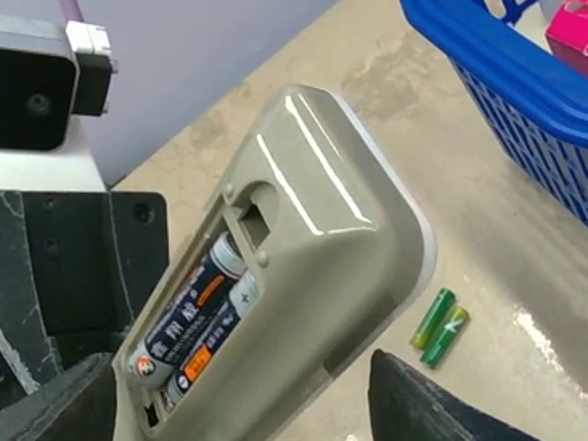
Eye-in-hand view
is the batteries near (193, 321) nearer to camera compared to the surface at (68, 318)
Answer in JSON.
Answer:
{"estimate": true}
